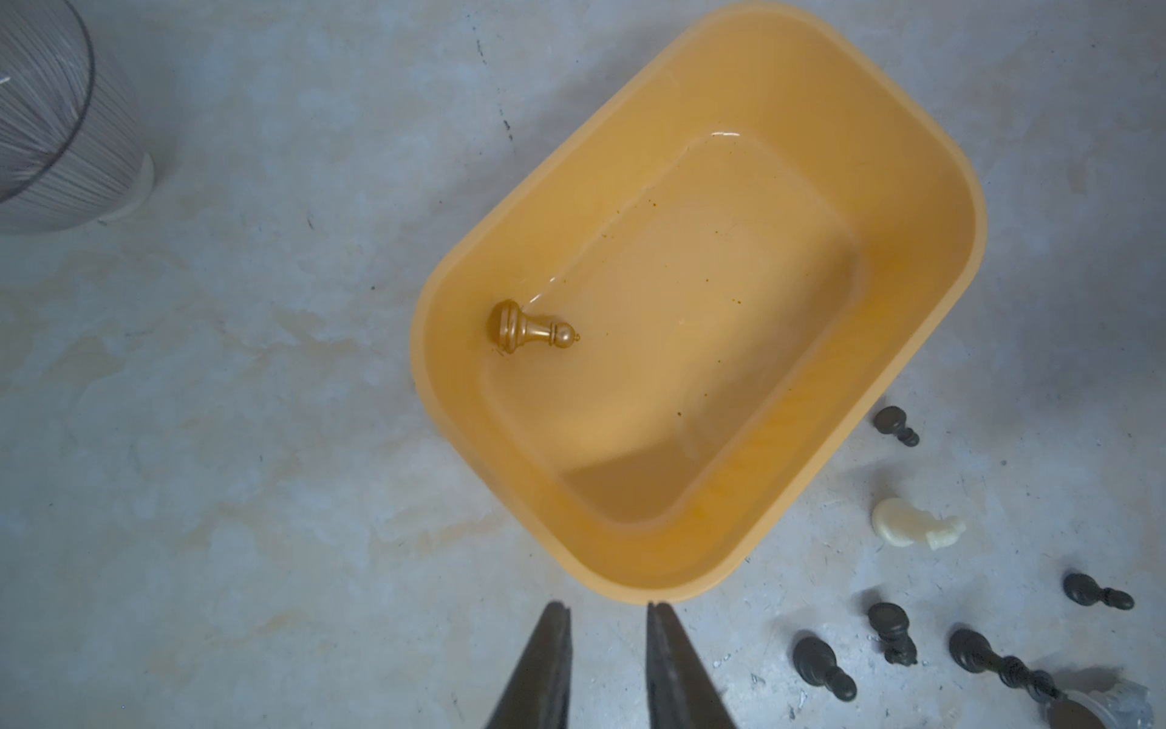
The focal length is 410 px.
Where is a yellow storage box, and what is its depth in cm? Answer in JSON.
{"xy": [915, 189], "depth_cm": 19.8}
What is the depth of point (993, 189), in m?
0.254
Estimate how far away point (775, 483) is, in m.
0.167
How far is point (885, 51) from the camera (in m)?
0.265
